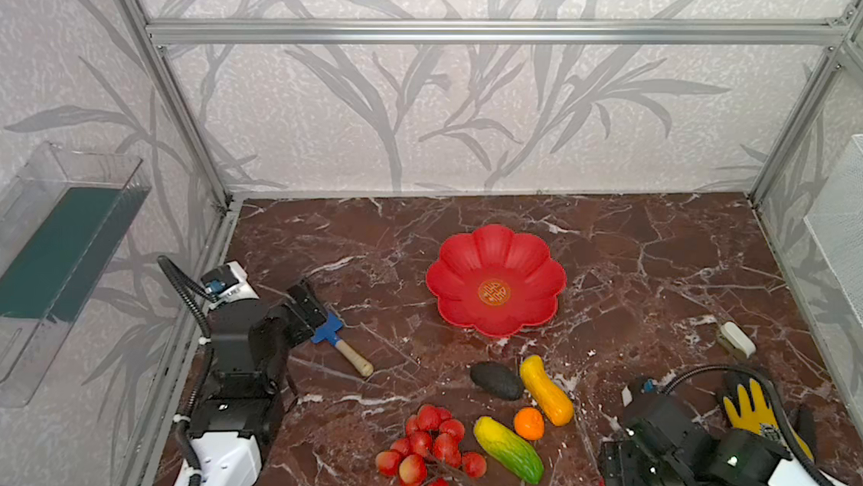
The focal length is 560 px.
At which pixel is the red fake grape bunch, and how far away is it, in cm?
(424, 462), 81.5 cm
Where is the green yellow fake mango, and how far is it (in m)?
(511, 451), 0.845 m
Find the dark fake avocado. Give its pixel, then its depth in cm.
(505, 383), 91.1 cm
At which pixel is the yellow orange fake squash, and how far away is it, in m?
(558, 405), 0.900 m
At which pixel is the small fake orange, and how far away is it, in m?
(529, 421), 0.875 m
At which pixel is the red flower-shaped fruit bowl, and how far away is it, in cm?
(495, 280), 110.4 cm
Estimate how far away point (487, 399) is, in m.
0.94
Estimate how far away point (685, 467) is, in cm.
62.0
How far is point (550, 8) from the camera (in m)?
0.96
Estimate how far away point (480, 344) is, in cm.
100.8
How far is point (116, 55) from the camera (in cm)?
91.8
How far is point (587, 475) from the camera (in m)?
0.86
